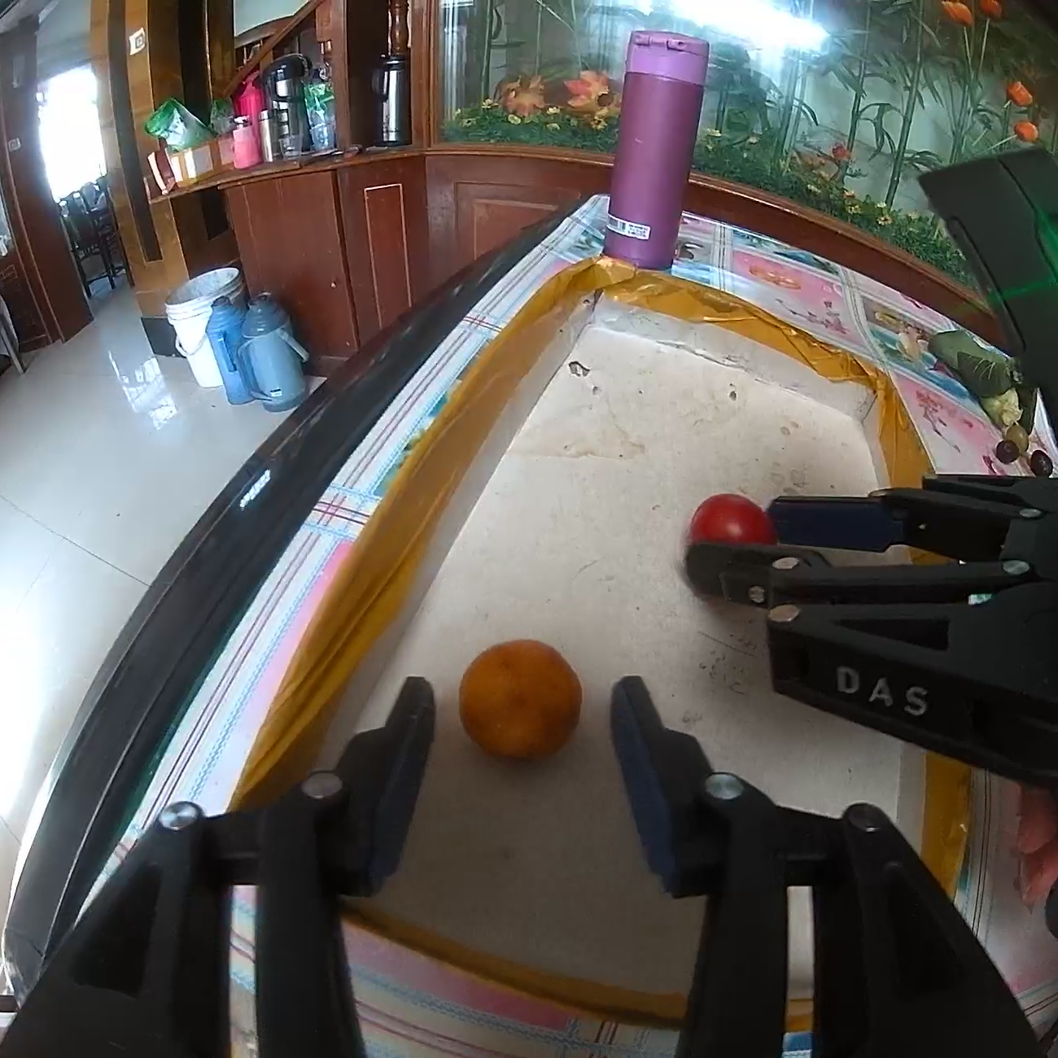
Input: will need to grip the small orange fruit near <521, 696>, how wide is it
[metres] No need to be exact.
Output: 0.03m
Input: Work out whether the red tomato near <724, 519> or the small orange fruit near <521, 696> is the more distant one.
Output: The red tomato
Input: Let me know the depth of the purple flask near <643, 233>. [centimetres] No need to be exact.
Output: 33cm
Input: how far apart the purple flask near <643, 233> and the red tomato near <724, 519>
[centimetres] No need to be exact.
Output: 31cm
